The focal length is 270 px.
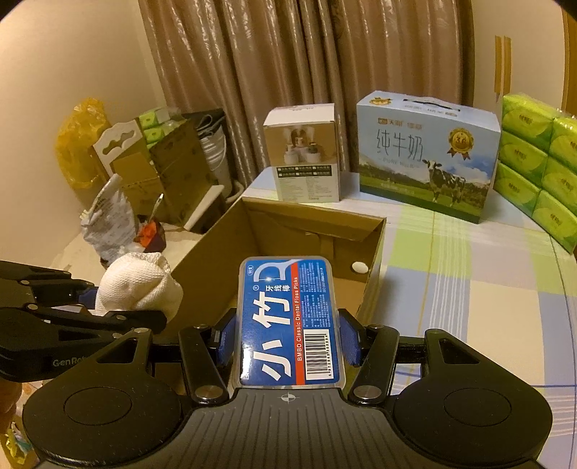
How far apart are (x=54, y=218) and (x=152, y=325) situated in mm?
1546

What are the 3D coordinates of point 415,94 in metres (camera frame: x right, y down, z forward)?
(0.629, -0.759, 1.054)

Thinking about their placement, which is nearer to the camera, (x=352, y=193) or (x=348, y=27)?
(x=352, y=193)

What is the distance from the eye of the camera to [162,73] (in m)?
1.364

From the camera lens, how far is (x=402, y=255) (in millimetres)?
431

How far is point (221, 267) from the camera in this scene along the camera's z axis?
385 mm

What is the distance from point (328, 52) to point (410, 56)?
0.394 metres

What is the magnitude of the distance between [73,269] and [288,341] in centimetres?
139.7

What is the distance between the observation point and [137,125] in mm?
1215

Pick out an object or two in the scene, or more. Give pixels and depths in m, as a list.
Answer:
- blue label (290, 321): 0.123 m

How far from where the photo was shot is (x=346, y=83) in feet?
3.773

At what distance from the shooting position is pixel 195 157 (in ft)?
4.104

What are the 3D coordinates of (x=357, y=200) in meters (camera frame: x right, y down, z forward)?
(0.150, -0.106, 0.556)

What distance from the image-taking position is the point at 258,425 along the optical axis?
0.048 metres

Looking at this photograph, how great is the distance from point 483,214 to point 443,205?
0.348 ft

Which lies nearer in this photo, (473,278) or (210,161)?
(473,278)

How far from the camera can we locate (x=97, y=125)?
1037mm

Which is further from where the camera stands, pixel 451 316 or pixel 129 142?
pixel 129 142
